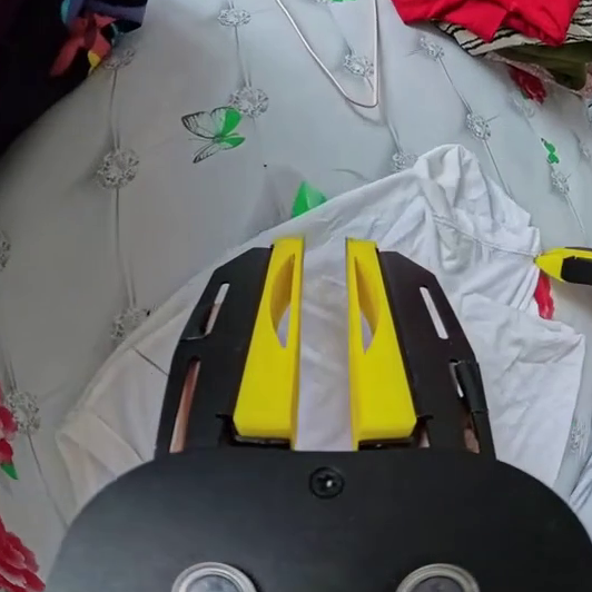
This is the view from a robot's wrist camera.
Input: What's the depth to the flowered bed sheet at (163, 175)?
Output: 22.5 centimetres.
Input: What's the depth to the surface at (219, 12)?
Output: 24.7 centimetres.
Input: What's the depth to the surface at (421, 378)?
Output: 7.3 centimetres.
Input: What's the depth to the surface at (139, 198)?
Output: 22.1 centimetres.
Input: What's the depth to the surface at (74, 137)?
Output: 21.4 centimetres.
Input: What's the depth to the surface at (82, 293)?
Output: 20.8 centimetres.
